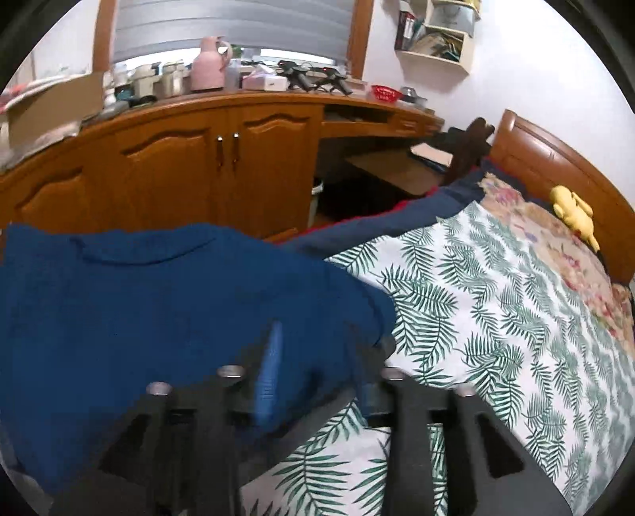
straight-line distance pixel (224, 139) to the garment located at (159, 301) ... 63.4 centimetres
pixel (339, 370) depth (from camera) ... 16.1 centimetres
